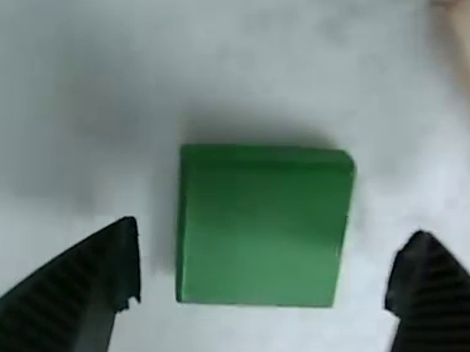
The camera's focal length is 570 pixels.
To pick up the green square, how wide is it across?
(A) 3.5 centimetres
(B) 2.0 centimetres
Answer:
(A) 3.5 centimetres
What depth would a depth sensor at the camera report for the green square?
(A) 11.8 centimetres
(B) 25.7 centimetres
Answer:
(A) 11.8 centimetres
